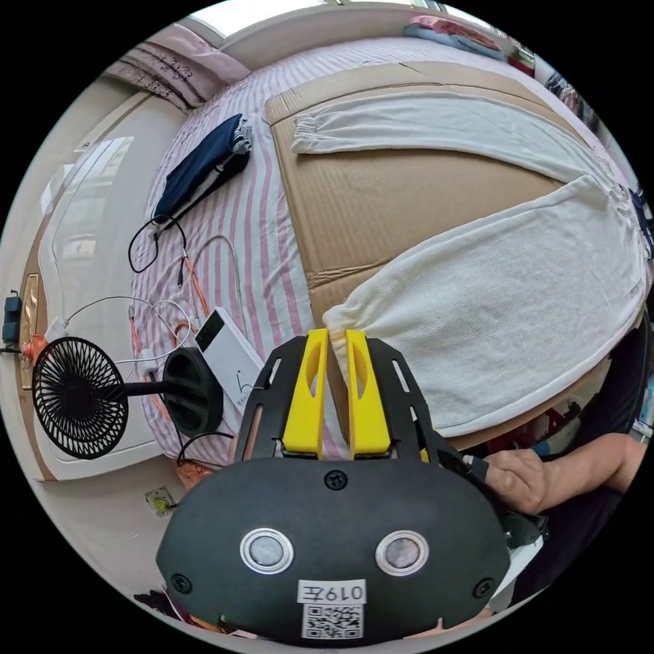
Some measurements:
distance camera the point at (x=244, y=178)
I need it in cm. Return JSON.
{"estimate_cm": 40.7}

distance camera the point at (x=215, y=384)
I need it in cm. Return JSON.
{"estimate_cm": 35.9}

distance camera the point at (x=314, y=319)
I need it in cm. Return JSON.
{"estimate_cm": 31.3}

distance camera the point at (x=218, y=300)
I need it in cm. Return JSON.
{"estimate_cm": 39.9}

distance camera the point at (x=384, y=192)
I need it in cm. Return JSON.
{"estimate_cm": 28.0}

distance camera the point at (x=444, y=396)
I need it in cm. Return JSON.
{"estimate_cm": 23.9}

